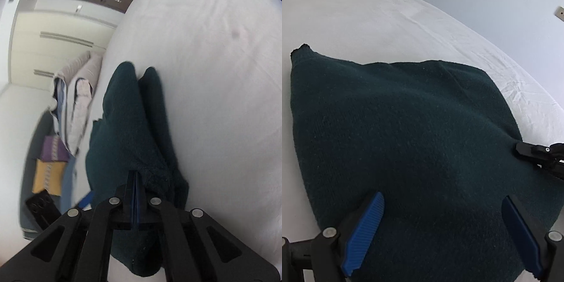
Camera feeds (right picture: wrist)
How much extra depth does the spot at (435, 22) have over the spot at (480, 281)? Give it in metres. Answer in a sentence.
The depth of the spot at (435, 22) exceeds that of the spot at (480, 281) by 0.438 m.

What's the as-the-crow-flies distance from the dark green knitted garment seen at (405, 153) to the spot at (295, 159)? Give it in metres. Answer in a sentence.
The Euclidean distance from the dark green knitted garment seen at (405, 153) to the spot at (295, 159) measures 0.097 m.

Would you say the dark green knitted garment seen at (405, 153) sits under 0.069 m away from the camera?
No

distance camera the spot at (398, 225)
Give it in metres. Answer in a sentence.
The distance between the lens and the spot at (398, 225) is 0.109 m.

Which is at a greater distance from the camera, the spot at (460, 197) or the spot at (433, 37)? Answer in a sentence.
Of the spot at (460, 197) and the spot at (433, 37), the one sitting further away is the spot at (433, 37).

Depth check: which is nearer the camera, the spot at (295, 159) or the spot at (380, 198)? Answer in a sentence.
Of the spot at (295, 159) and the spot at (380, 198), nearest the camera position is the spot at (380, 198).

